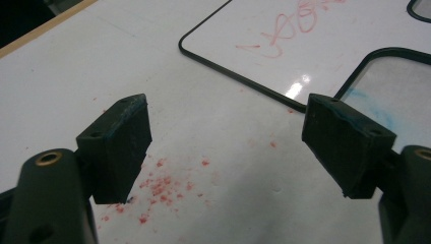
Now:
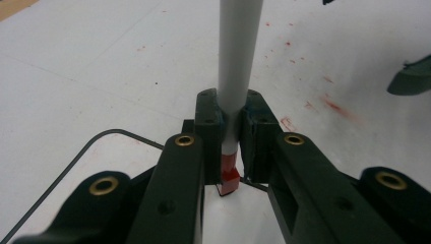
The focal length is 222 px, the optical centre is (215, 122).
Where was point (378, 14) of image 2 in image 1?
out of view
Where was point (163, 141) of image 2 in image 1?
out of view
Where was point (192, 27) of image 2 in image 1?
out of view
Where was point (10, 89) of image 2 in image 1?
out of view
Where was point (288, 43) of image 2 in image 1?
out of view
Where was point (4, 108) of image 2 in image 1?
out of view
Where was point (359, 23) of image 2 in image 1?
out of view
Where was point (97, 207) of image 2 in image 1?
on the gripper
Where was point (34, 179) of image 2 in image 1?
out of view
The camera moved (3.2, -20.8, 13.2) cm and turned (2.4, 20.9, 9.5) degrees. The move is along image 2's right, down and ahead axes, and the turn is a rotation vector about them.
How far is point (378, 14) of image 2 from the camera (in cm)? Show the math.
Same point in image 1: out of view, so can't triangulate
Depth: about 25.9 cm
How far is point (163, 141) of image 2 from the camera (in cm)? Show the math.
Same point in image 1: out of view, so can't triangulate
Depth: about 16.4 cm
